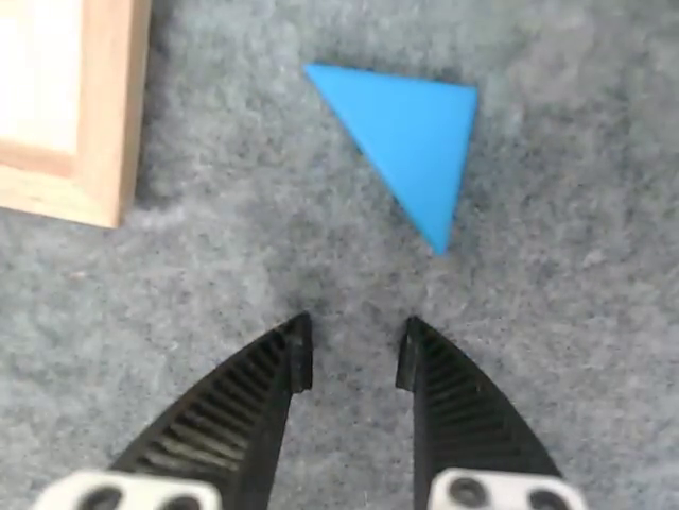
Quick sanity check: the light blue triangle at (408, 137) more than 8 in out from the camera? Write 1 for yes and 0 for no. 0
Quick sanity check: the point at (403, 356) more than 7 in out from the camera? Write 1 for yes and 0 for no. 0
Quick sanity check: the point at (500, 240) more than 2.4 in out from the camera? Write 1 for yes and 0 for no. 1
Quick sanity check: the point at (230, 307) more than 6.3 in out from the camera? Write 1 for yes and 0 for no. 0
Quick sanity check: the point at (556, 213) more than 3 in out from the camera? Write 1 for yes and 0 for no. 1
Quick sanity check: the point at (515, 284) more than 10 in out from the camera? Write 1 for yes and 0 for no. 0
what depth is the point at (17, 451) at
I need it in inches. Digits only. 5.1
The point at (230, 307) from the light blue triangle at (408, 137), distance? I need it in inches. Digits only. 2.3
